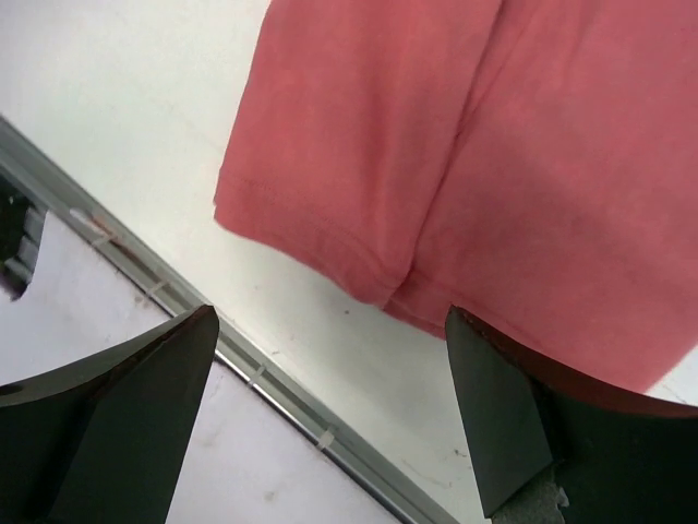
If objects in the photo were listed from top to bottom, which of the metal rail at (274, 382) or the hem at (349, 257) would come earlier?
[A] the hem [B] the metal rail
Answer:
A
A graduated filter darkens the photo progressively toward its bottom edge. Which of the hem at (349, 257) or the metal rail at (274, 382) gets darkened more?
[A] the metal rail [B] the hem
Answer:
A
